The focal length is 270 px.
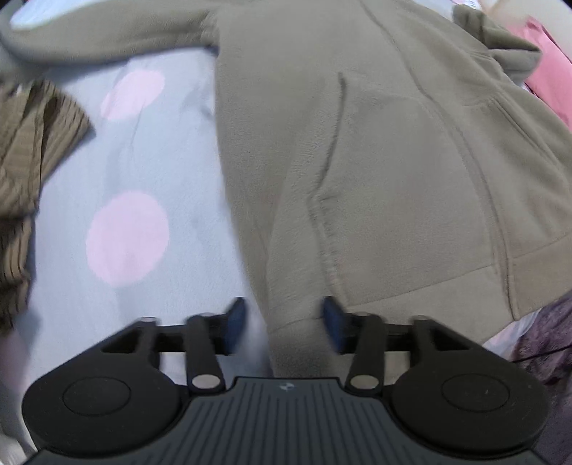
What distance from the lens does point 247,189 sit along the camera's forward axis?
18.4 centimetres

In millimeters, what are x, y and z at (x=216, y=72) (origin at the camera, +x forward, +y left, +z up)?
(209, 62, 144)

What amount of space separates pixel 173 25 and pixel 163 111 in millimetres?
119

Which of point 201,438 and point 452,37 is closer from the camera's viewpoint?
point 201,438

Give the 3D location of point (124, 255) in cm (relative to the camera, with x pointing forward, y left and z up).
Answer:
(17.9, 12.2, -1.6)

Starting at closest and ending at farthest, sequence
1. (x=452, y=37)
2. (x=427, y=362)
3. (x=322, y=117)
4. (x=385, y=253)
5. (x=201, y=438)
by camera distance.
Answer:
(x=201, y=438)
(x=427, y=362)
(x=385, y=253)
(x=322, y=117)
(x=452, y=37)

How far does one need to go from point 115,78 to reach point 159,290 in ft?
0.813

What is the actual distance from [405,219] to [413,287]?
2.01 inches

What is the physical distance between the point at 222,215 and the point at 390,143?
0.150 meters

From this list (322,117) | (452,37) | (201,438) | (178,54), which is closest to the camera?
(201,438)

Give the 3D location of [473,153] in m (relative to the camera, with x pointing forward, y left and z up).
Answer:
(0.230, -0.198, 0.085)

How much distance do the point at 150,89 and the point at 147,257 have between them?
17.6cm

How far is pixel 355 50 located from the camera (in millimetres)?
249

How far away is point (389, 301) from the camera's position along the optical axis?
16.8cm

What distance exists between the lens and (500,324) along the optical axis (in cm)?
17.5

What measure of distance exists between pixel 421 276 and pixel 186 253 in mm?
171

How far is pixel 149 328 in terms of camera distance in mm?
85

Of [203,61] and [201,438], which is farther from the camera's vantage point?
[203,61]

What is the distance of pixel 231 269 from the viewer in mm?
187

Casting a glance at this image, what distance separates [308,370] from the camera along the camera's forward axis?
13.8 cm

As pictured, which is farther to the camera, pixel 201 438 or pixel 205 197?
pixel 205 197

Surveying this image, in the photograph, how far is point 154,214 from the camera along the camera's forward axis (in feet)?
0.629

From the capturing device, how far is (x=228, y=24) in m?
0.229
